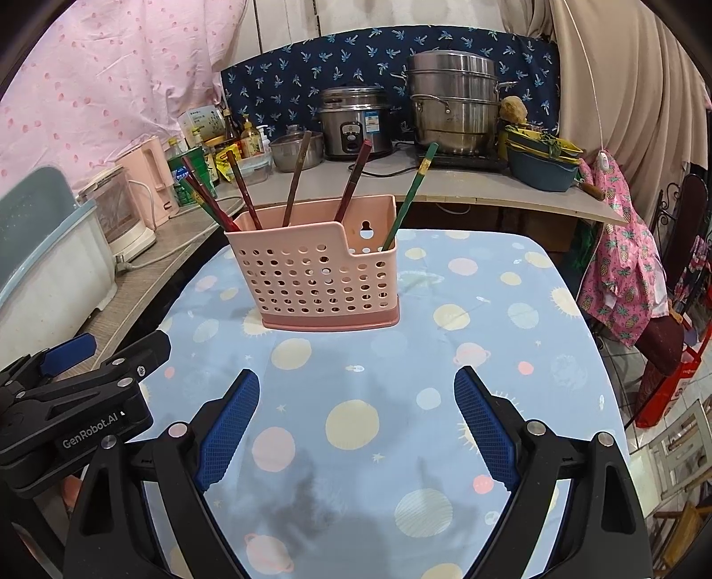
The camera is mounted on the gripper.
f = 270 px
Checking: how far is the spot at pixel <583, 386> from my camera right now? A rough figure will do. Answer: It's roughly 0.23 metres from the lens.
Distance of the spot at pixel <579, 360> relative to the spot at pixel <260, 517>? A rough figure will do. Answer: Roughly 0.39 metres in a straight line.
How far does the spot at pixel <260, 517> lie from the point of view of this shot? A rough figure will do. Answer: Roughly 0.18 metres.
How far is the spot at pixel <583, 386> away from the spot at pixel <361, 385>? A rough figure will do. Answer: Close to 0.26 metres.
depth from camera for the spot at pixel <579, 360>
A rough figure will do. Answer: The camera is 0.25 metres from the spot at pixel <579, 360>.
